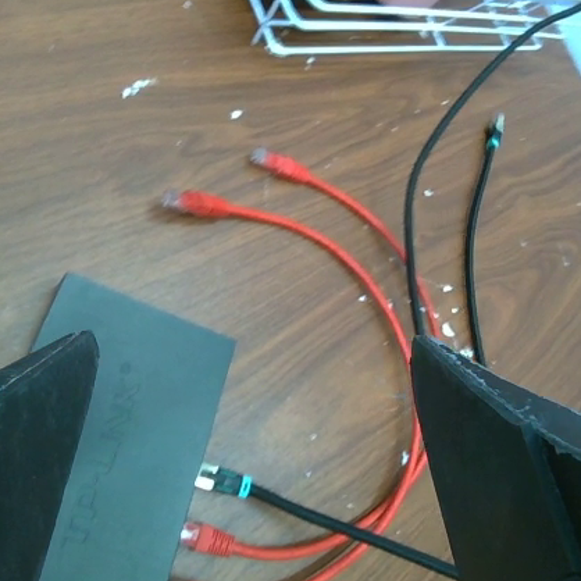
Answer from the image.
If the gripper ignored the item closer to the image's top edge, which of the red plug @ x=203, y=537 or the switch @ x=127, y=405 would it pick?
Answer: The red plug.
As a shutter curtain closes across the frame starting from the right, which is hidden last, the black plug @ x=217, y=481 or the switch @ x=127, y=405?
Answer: The switch.
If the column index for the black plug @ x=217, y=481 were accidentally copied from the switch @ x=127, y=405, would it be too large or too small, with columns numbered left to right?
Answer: Too small.
